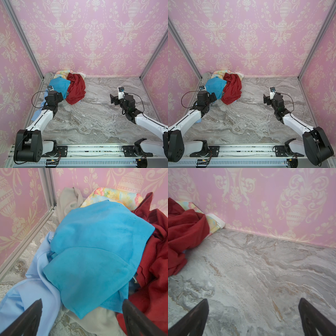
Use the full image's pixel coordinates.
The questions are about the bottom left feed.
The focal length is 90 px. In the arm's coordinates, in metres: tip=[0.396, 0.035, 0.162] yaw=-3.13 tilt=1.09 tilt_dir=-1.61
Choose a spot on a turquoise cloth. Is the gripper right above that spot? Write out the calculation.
Turquoise cloth: at (94, 255)
Where the gripper would land: (76, 313)
Offset right in the picture ≈ 0.027 m
Offset up in the picture ≈ 0.080 m
Picture right, in the arm's axes = (cos(yaw), sin(yaw)) = (cos(-3.13), sin(-3.13)) = (-1.000, -0.012)
Picture up, in the arm's axes = (-sin(yaw), cos(yaw)) = (0.012, -1.000)
Move = offset right × picture right + offset up × picture up = 0.027 × (-1.000, -0.012) + 0.080 × (0.012, -1.000) = (-0.026, -0.080) m
Goal = tip + move = (0.396, 0.035) + (-0.026, -0.080) = (0.370, -0.045) m
Distance to move = √((-0.026)² + (-0.080)²) = 0.084 m
Lined up (within 0.02 m)? 0.084 ≥ 0.02, so no
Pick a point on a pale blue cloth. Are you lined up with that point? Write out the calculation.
Pale blue cloth: at (30, 291)
Where the gripper would land: (76, 313)
Offset right in the picture ≈ -0.093 m
Offset up in the picture ≈ 0.034 m
Picture right, in the arm's axes = (cos(yaw), sin(yaw)) = (cos(-3.13), sin(-3.13)) = (-1.000, -0.012)
Picture up, in the arm's axes = (-sin(yaw), cos(yaw)) = (0.012, -1.000)
Move = offset right × picture right + offset up × picture up = -0.093 × (-1.000, -0.012) + 0.034 × (0.012, -1.000) = (0.093, -0.033) m
Goal = tip + move = (0.396, 0.035) + (0.093, -0.033) = (0.489, 0.002) m
Distance to move = √(0.093² + (-0.033)²) = 0.099 m
Lined up (within 0.02 m)? 0.099 ≥ 0.02, so no
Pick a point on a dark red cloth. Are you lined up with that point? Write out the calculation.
Dark red cloth: at (166, 270)
Where the gripper would land: (76, 313)
Offset right in the picture ≈ 0.154 m
Offset up in the picture ≈ 0.055 m
Picture right, in the arm's axes = (cos(yaw), sin(yaw)) = (cos(-3.13), sin(-3.13)) = (-1.000, -0.012)
Picture up, in the arm's axes = (-sin(yaw), cos(yaw)) = (0.012, -1.000)
Move = offset right × picture right + offset up × picture up = 0.154 × (-1.000, -0.012) + 0.055 × (0.012, -1.000) = (-0.153, -0.057) m
Goal = tip + move = (0.396, 0.035) + (-0.153, -0.057) = (0.243, -0.022) m
Distance to move = √((-0.153)² + (-0.057)²) = 0.163 m
Lined up (within 0.02 m)? 0.163 ≥ 0.02, so no
